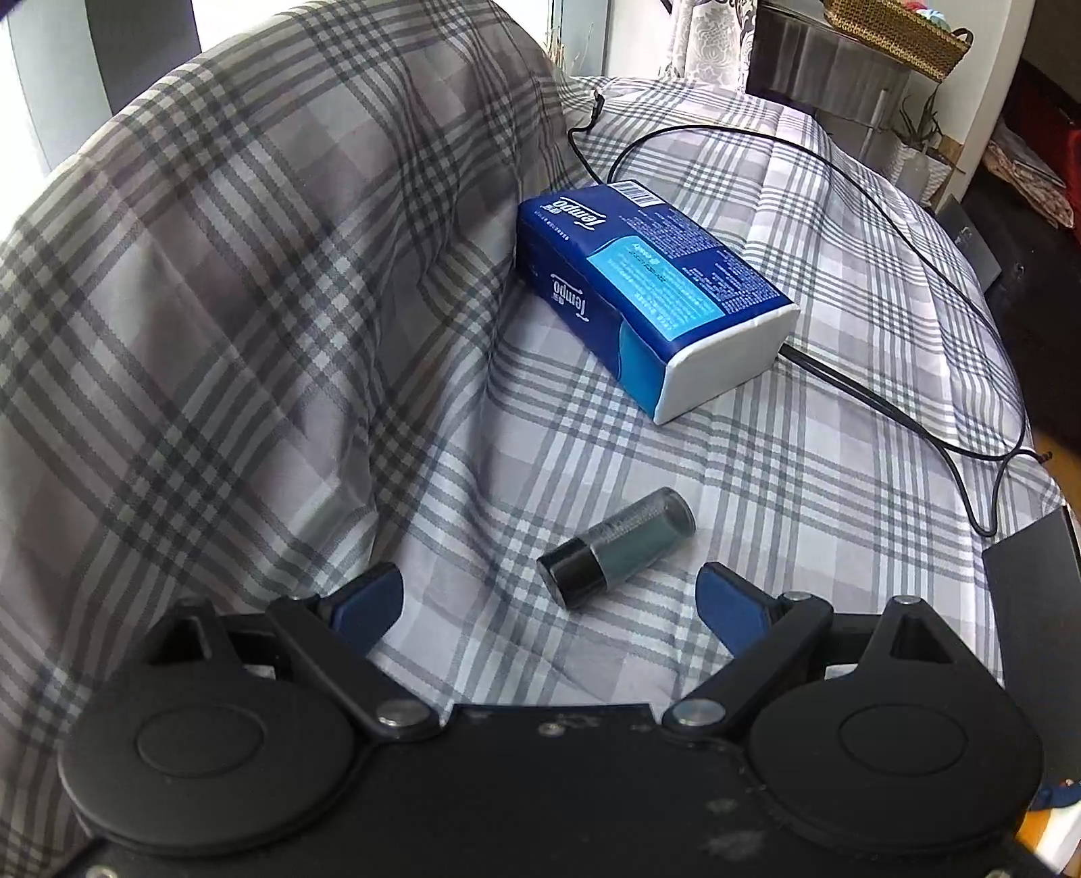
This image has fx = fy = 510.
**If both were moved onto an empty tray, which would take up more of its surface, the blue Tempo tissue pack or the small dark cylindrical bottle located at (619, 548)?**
the blue Tempo tissue pack

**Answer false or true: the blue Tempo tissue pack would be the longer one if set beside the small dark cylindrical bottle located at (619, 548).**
true

